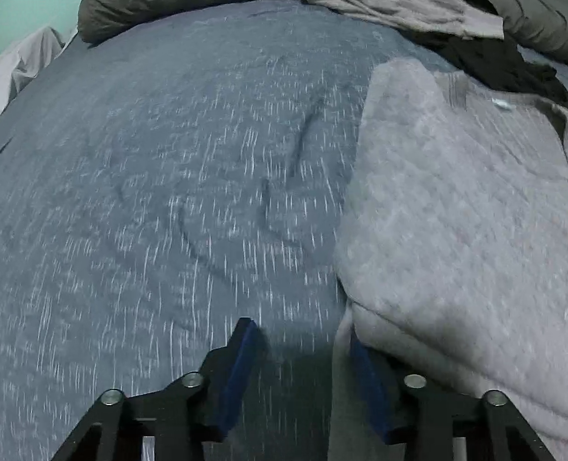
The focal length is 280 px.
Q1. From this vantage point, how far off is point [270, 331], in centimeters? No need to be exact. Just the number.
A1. 13

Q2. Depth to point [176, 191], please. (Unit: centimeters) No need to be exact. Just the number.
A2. 18

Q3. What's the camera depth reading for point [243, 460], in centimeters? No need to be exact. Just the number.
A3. 9

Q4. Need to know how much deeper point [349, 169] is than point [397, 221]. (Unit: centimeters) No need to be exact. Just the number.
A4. 6

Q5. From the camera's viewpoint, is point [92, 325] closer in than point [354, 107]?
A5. yep

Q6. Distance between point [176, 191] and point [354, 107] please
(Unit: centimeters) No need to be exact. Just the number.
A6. 16

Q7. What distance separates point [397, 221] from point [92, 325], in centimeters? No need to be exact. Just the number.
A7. 17

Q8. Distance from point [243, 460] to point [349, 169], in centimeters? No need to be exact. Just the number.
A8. 18

